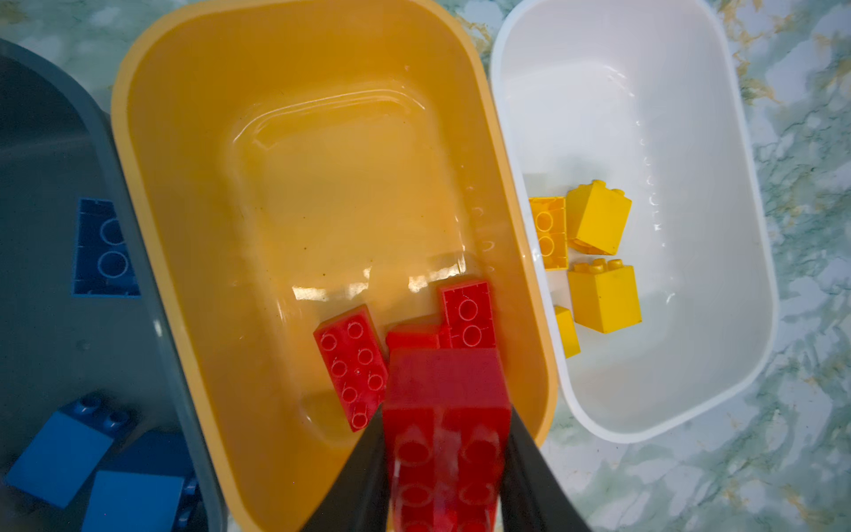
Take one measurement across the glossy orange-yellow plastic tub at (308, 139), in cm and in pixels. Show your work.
Real size ≈ 16.4 cm
Edge pixels: (160, 291), (514, 188)
Apparent size = √((514 - 160)² + (291 - 188)²) = 369 px
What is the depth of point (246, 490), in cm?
13.2
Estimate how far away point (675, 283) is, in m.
0.25
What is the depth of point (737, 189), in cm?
19.6
